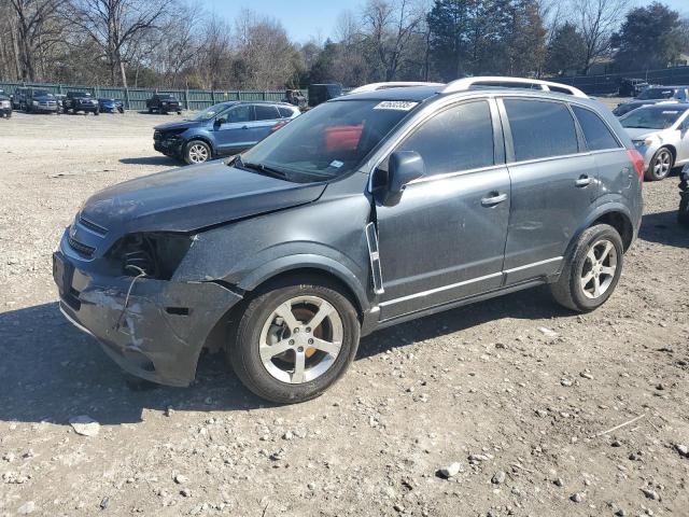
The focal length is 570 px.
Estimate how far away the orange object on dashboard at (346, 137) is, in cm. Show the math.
Endpoints: (325, 135), (361, 135)
True size ≈ 25.0 cm
Size in the image = 361 − 325 = 36 px
Depth = focal length × true size / size in the image = 570 × 25.0 / 36 = 395.8 cm
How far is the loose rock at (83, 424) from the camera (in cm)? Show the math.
Endpoints: (69, 423), (100, 428)
True size ≈ 17.5 cm
Size in the image = √((100 − 69)² + (428 − 423)²) = 31 px
Depth = focal length × true size / size in the image = 570 × 17.5 / 31 = 321.8 cm
